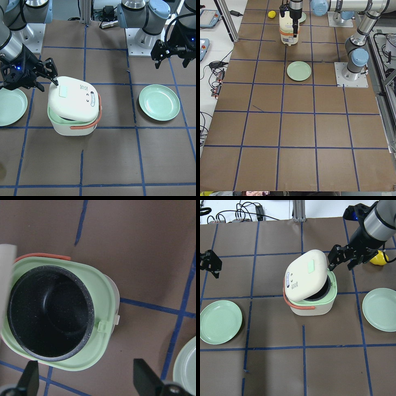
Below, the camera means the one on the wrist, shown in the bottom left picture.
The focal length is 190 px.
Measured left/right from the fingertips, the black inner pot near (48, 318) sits 6.1 centimetres left.
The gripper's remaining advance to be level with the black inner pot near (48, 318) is 23.2 centimetres.
